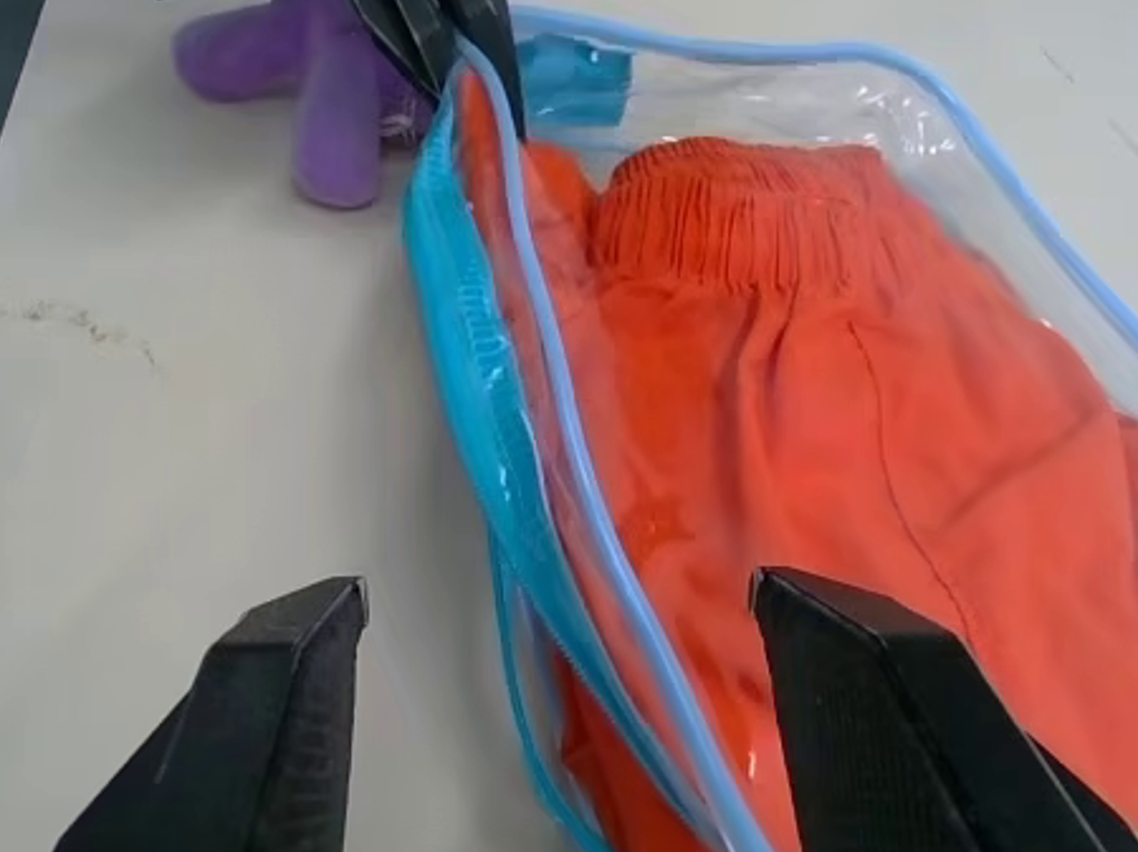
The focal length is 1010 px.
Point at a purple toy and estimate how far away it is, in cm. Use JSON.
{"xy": [319, 104], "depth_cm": 27.6}
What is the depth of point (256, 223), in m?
0.286
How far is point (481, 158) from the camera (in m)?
0.205
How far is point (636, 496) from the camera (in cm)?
19.3
